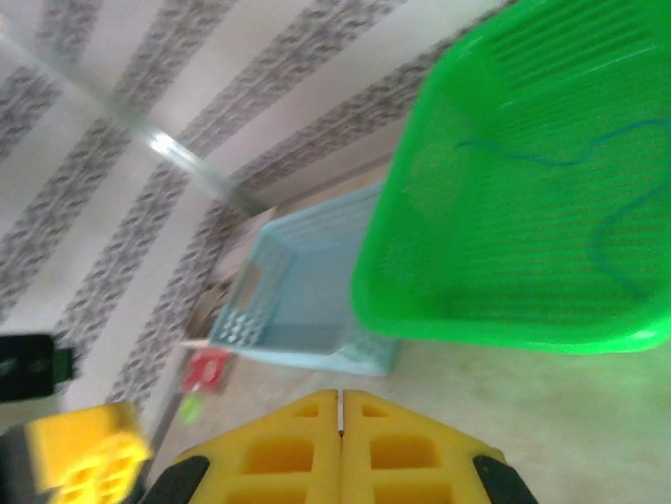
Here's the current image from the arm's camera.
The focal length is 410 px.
what depth is the spot at x=458, y=471 at
Round it.
Answer: 6 cm
Farther one, the spot at x=488, y=250 or the spot at x=187, y=378?
Answer: the spot at x=187, y=378
Of the two, the spot at x=558, y=297 and the spot at x=296, y=203, which is closest to the camera?
Answer: the spot at x=558, y=297
I need to know: is the spot at x=450, y=168 over 30 cm from the camera?
Answer: yes
Find the distance between the spot at x=558, y=297 and the spot at x=342, y=456. Round it.
Answer: 32 cm
Calculate the distance from the spot at x=450, y=168 to the spot at x=296, y=203. Round it.
Answer: 43 cm
How far does the camera sit from the spot at x=342, y=456? Round it.
Answer: 6 cm
